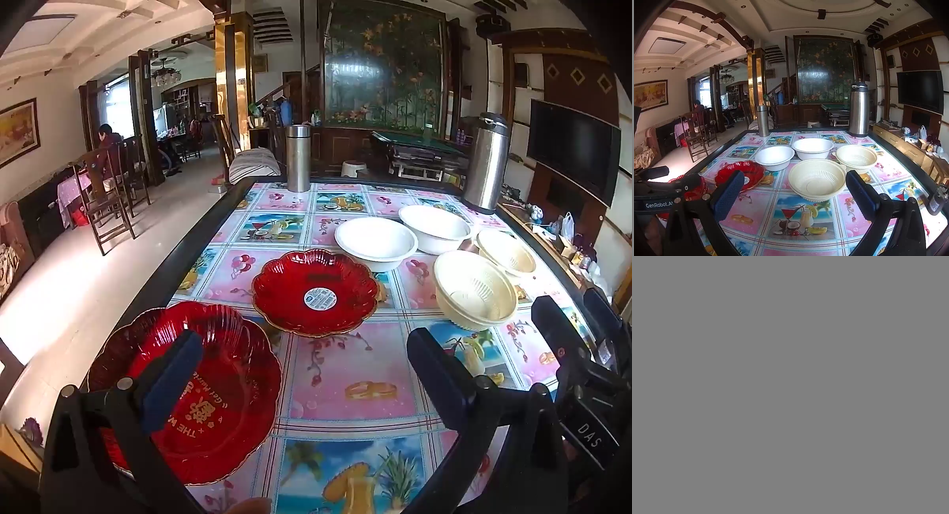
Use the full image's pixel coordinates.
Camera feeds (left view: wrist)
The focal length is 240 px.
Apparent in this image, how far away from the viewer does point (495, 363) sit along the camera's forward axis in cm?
21.5

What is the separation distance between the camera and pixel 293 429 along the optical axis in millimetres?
184

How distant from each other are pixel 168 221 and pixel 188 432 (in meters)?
2.629

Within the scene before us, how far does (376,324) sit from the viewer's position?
28.8 centimetres

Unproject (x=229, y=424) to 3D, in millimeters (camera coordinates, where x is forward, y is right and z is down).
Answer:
(178, -68, 151)

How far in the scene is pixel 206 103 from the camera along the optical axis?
16.409ft

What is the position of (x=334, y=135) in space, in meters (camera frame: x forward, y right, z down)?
(2.982, 0.425, -1.680)

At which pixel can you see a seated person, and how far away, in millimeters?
(112, 139), 1911 millimeters

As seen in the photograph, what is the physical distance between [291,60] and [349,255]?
19.569 ft

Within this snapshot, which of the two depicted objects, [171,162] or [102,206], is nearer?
[102,206]

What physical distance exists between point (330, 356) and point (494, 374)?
0.213m

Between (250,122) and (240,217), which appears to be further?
(250,122)

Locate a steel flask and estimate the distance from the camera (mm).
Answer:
(297, 158), 618 mm

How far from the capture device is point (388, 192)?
66.9 cm

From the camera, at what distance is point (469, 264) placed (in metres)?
0.323

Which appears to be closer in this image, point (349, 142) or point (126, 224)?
point (126, 224)

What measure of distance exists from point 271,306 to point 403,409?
205 millimetres

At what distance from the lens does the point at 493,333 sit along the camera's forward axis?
25.4 centimetres

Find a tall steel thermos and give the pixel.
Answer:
(486, 163)

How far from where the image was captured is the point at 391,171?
2406mm
